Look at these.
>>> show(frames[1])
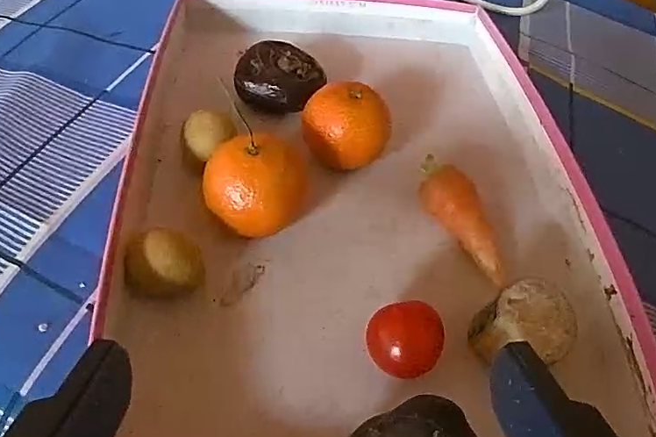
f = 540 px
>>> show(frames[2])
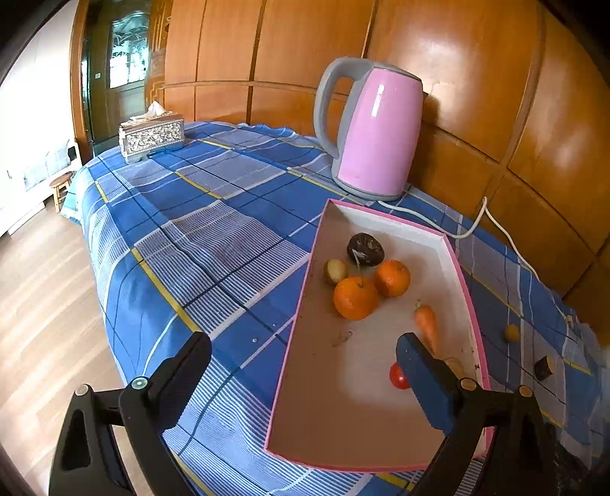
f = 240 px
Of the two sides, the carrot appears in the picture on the right.
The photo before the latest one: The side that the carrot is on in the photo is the right.
